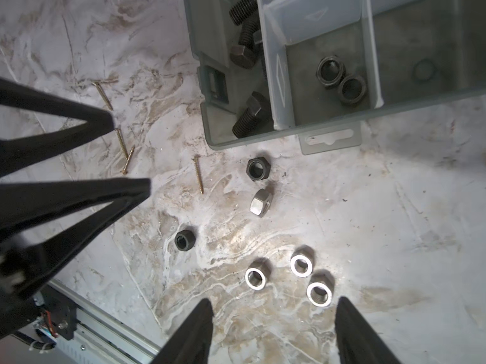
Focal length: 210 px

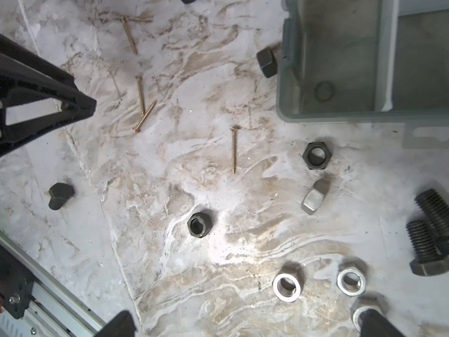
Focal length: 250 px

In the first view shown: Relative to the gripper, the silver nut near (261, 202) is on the left.
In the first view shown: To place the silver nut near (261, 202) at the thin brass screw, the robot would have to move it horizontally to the left in the image.
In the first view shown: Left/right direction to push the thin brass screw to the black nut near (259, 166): right.
